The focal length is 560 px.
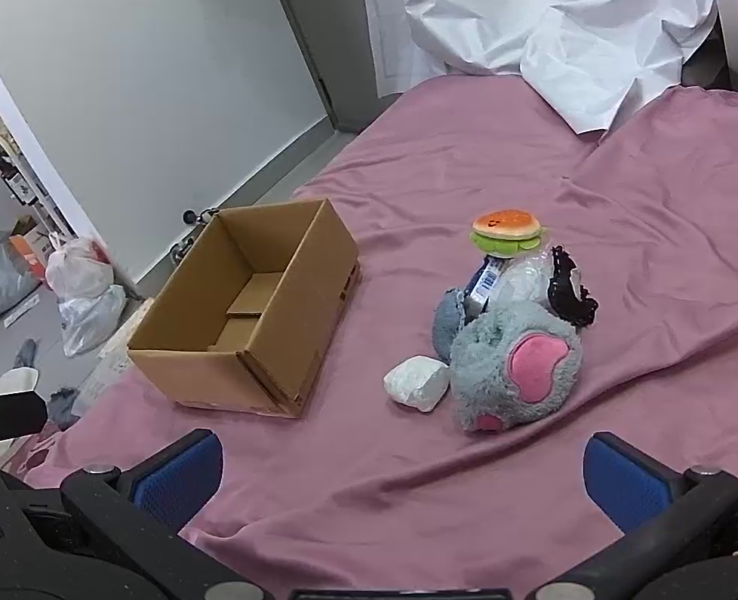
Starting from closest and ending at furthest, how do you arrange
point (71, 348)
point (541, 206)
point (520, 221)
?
point (520, 221) → point (541, 206) → point (71, 348)

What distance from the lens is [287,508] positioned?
1.403 ft

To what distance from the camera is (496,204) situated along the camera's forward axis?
0.605 meters

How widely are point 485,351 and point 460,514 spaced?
4.54 inches

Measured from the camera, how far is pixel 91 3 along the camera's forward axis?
48.92 inches

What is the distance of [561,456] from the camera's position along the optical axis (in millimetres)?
365

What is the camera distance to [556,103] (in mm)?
686

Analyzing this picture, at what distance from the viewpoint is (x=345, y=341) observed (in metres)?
0.542

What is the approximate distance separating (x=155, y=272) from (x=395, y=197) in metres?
1.142

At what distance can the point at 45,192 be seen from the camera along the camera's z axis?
153.2 centimetres

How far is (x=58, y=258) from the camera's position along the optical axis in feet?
4.736

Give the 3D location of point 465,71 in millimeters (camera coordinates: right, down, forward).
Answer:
(158, -382, 878)

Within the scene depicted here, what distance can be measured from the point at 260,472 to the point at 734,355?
397 millimetres

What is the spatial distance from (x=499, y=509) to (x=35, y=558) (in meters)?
0.345

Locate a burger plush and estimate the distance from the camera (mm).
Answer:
[507,230], 442 mm

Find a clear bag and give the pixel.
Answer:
(526, 281)

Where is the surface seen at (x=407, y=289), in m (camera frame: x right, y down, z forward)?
(0.038, -0.011, 0.557)

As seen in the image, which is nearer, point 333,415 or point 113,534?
point 113,534

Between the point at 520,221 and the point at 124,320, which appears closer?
the point at 520,221
